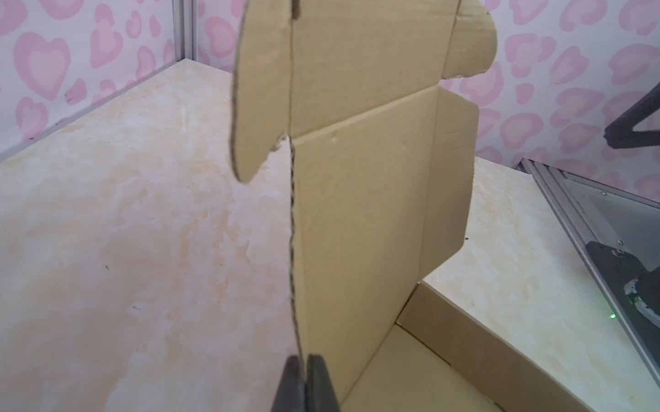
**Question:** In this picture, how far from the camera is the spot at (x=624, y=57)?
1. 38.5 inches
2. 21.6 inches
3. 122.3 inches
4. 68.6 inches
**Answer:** 2.

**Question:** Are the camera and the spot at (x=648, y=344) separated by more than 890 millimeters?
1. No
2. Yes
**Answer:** 1.

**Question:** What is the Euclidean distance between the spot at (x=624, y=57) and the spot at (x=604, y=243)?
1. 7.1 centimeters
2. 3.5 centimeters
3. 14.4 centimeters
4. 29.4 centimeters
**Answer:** 4.

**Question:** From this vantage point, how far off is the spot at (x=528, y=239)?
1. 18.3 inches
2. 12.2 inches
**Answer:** 1.

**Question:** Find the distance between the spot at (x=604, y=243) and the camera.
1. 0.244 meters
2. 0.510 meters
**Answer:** 2.

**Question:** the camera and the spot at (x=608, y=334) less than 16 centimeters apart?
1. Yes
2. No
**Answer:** 2.

